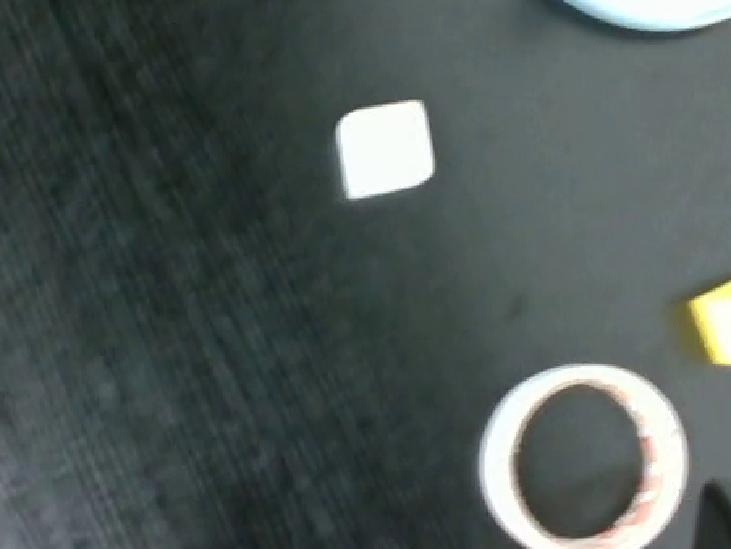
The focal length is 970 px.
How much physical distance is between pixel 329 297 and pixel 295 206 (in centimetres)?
4.7

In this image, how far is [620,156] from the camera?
0.51m

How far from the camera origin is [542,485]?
49.1cm

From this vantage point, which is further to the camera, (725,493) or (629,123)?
(629,123)

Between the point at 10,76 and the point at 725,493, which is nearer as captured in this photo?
the point at 725,493

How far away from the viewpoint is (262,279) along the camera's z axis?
0.47 meters

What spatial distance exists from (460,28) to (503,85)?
36mm

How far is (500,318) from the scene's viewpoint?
49.1cm

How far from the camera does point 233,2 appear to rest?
0.47 metres

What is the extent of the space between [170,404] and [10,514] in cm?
8.5

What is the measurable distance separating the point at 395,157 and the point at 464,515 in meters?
0.18

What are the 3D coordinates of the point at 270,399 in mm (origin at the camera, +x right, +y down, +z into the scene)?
(-45, 60, 469)

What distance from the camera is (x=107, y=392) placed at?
45.6 centimetres

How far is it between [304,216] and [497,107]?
11.3cm

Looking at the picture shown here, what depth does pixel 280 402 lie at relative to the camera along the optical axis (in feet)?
1.54

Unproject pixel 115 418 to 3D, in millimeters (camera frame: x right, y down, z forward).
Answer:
(-116, 67, 457)

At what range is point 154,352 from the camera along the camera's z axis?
461 mm

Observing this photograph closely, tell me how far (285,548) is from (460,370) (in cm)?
12.1

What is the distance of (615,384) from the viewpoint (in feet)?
1.61

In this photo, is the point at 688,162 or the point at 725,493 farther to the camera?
the point at 688,162

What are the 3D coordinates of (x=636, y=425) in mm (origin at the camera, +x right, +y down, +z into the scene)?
(138, 77, 499)
